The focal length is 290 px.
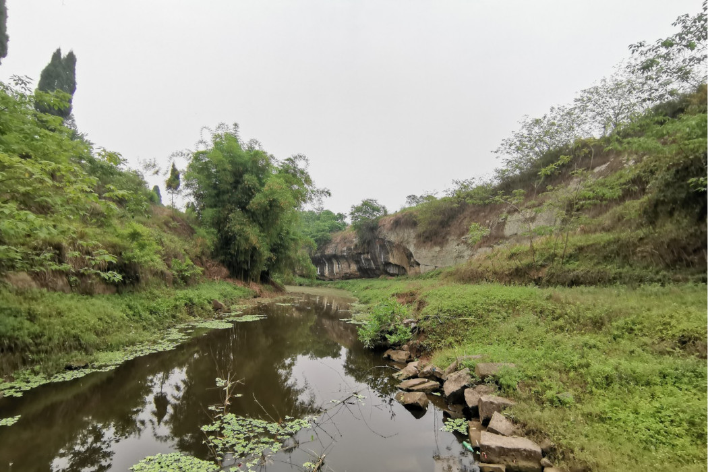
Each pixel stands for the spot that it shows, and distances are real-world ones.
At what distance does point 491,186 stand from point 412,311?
13.4m

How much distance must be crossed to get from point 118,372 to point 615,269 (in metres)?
12.1

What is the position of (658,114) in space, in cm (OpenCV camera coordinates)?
(1067, -427, 1016)

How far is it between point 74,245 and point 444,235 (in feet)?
67.7

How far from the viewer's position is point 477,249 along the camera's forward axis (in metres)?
18.9

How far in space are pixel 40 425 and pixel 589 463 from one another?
20.4 feet

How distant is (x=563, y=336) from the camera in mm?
5461

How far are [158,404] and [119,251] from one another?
6.00 metres

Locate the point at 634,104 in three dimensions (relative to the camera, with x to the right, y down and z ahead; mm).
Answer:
(10006, -4673, 10320)

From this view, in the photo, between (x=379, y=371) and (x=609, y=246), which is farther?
(x=609, y=246)

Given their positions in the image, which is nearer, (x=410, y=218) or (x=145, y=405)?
(x=145, y=405)

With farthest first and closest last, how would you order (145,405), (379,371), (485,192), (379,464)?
(485,192)
(379,371)
(145,405)
(379,464)

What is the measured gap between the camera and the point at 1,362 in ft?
14.9

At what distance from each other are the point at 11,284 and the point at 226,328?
497 cm

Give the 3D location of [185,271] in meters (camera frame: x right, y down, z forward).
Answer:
(-7.21, 1.52, 12.41)

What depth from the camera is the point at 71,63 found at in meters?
25.9

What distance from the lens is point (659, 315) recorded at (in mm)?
5105

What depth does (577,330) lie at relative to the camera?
18.5 ft

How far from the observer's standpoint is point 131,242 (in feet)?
28.8

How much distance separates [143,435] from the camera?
362 centimetres

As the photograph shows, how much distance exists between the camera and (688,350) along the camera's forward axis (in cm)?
419

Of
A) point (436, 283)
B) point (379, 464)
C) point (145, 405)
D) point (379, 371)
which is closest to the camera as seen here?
point (379, 464)

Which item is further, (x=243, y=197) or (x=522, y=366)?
(x=243, y=197)
